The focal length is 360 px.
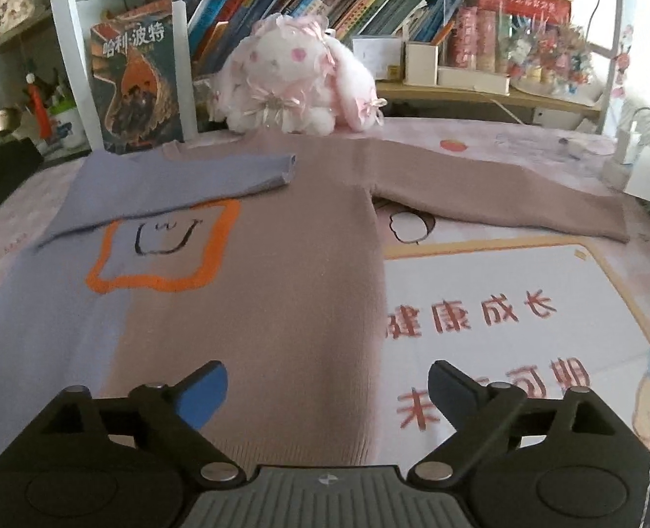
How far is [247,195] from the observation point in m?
0.350

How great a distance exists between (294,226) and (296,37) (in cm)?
27.0

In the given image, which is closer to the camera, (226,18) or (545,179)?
(545,179)

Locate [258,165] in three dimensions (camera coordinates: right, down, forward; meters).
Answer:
(-0.073, -0.109, 0.388)

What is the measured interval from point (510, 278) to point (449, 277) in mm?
52

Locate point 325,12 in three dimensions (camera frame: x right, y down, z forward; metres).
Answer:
(0.000, -0.417, 0.499)

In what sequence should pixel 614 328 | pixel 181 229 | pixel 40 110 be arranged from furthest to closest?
pixel 40 110 > pixel 181 229 > pixel 614 328

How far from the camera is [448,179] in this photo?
0.360 metres

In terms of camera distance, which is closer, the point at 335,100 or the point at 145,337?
the point at 145,337

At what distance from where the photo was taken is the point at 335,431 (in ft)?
0.575

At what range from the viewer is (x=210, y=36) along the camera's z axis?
19.45 inches

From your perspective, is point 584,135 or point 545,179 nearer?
point 545,179

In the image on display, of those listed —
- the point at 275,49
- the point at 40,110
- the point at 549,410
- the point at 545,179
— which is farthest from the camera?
the point at 40,110

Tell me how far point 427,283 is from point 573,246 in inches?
6.36

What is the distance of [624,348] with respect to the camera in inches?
7.75

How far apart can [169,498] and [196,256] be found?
0.259 meters

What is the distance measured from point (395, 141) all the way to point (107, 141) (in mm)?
452

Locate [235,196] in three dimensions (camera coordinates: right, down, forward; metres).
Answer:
(-0.087, -0.066, 0.345)

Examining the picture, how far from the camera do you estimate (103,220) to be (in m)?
0.334

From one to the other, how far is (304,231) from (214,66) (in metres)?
0.422

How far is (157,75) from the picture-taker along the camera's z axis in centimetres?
43.7

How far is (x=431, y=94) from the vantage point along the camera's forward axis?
519 mm

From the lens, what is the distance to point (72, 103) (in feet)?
1.749
